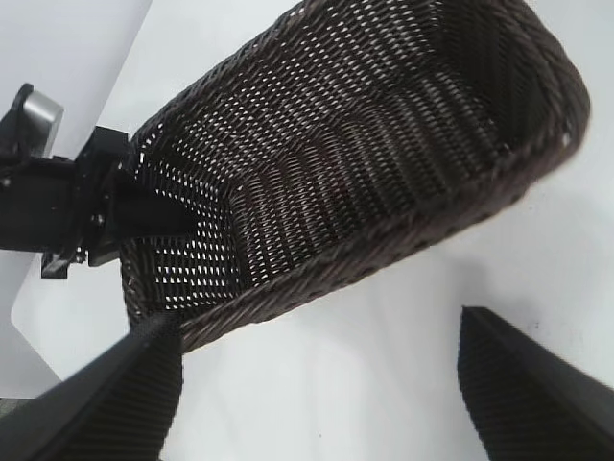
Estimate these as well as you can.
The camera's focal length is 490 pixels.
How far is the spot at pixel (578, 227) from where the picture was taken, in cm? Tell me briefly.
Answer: The spot at pixel (578, 227) sits 31.9 cm from the camera.
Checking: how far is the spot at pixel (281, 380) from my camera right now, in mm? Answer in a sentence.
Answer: Along the camera's viewing axis, the spot at pixel (281, 380) is 393 mm out.
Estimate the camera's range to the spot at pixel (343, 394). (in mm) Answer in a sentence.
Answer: From where the picture was taken, the spot at pixel (343, 394) is about 362 mm away.
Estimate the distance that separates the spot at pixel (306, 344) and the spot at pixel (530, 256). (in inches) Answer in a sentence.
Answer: The direct distance between the spot at pixel (306, 344) and the spot at pixel (530, 256) works out to 7.0 in.
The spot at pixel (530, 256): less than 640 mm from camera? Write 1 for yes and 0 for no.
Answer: 1
